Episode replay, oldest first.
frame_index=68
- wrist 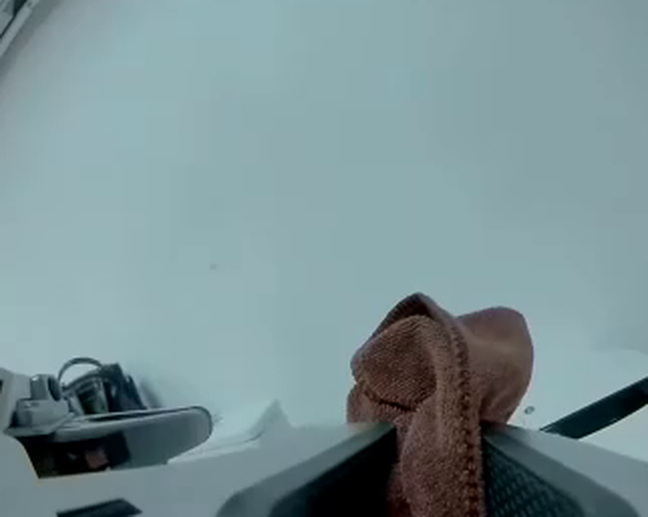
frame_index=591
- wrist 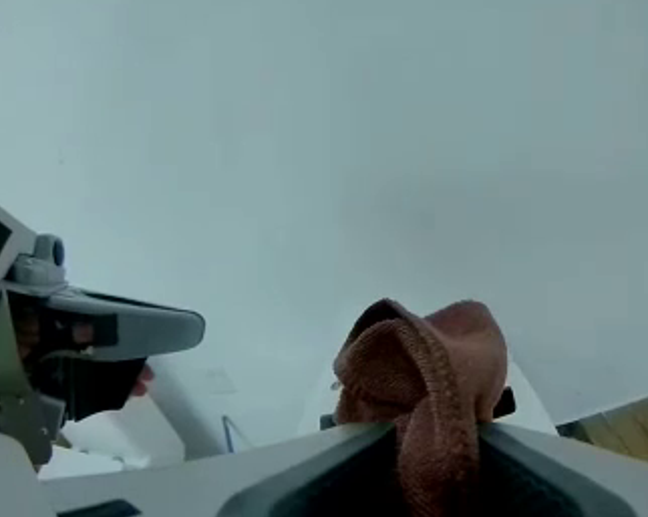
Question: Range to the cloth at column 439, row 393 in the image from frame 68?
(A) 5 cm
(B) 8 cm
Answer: (B)

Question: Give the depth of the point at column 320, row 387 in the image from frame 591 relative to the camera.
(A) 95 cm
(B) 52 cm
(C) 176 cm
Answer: (B)

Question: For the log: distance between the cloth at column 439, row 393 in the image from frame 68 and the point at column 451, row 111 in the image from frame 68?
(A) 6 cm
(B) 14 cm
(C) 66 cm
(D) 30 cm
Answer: (C)

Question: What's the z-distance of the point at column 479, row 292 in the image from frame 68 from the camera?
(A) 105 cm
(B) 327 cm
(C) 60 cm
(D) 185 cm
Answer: (C)

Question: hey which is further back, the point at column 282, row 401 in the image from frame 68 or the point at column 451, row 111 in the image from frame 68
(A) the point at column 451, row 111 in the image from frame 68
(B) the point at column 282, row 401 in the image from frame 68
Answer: (B)

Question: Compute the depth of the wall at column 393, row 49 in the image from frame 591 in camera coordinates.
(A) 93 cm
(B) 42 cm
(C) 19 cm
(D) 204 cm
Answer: (B)

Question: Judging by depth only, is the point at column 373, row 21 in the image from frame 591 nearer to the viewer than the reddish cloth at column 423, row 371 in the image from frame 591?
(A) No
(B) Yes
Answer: (A)

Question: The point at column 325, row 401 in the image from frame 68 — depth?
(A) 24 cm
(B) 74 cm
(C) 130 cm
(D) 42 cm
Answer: (B)

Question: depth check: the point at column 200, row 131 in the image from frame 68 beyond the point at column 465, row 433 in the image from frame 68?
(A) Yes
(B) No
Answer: (A)

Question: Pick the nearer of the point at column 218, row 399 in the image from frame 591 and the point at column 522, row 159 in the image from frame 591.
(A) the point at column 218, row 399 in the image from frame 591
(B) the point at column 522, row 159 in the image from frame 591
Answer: (B)

